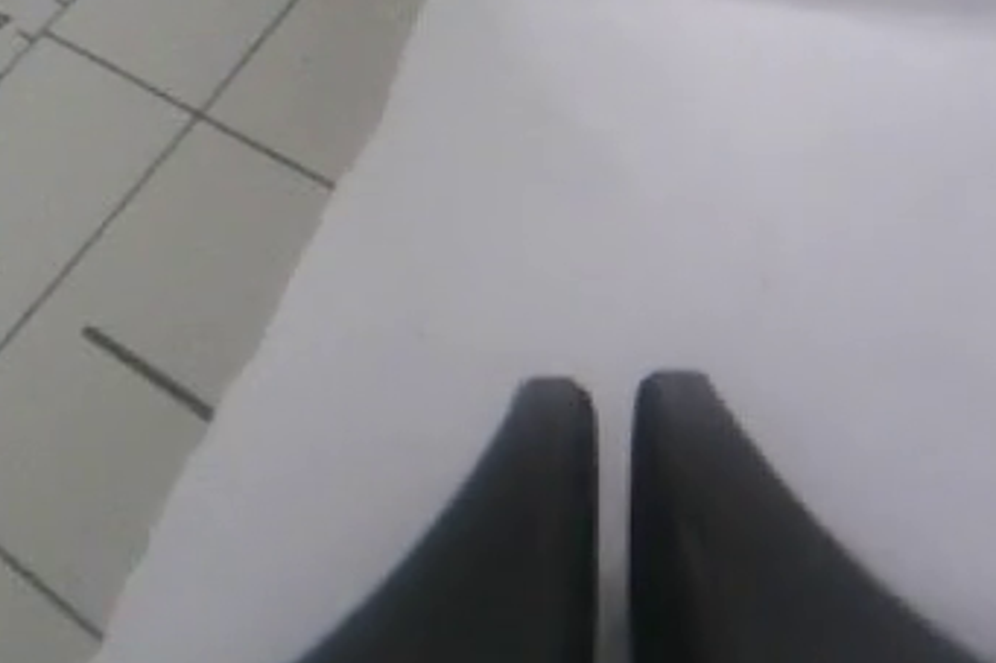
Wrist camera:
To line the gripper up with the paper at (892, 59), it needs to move 3.4 centimeters right.
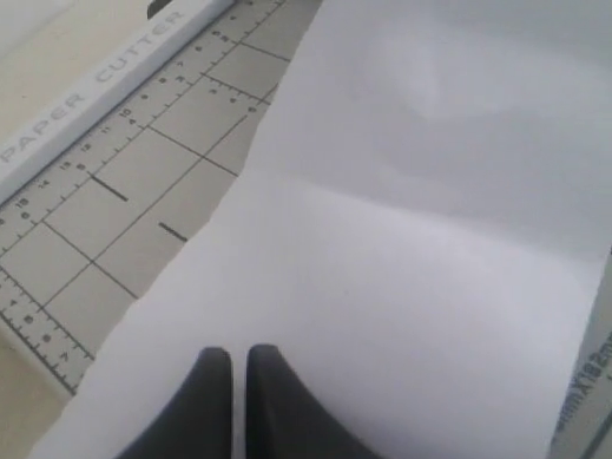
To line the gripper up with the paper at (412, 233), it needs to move 4.9 centimeters right.
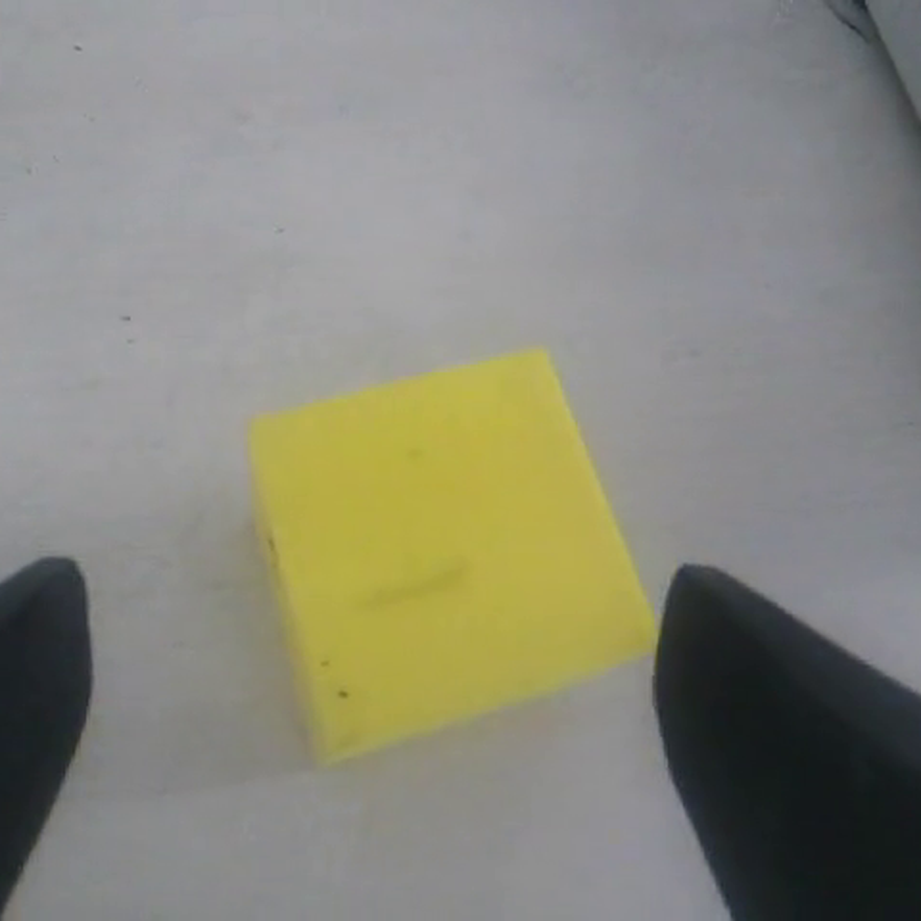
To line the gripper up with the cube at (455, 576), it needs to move 1.4 centimeters right.
